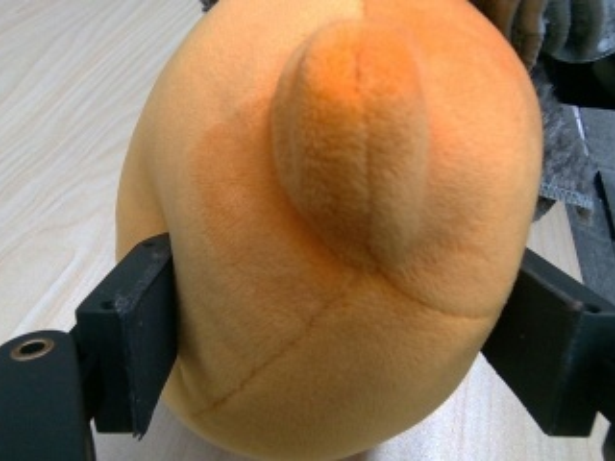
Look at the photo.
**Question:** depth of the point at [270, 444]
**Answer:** 77 millimeters.

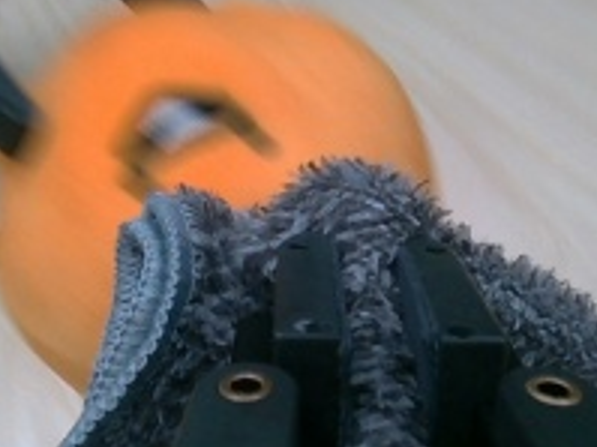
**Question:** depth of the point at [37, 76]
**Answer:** 336 millimeters.

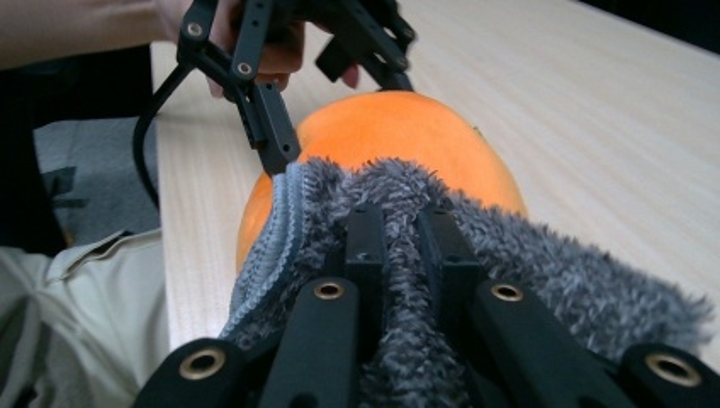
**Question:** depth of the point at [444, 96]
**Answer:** 360 millimeters.

